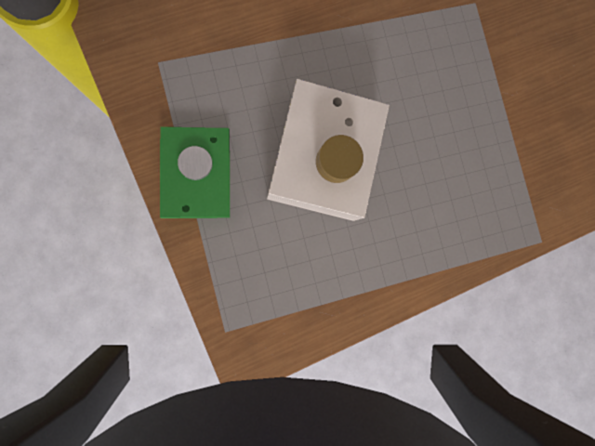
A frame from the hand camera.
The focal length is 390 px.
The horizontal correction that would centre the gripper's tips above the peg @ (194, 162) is 15.7 centimeters.
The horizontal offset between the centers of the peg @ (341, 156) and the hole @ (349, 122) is 5.0 centimeters.
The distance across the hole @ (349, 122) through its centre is 1.0 centimeters.
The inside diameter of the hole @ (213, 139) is 0.9 centimeters.
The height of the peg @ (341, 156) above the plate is 2.7 centimeters.
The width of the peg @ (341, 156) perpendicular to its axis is 4.9 centimeters.
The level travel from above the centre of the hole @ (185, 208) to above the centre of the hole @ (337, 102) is 21.4 centimeters.
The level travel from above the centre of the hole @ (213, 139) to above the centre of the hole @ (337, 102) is 15.0 centimeters.
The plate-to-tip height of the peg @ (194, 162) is 0.7 centimeters.
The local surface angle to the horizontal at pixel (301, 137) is 0 deg.
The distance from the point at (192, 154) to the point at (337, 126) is 17.3 centimeters.
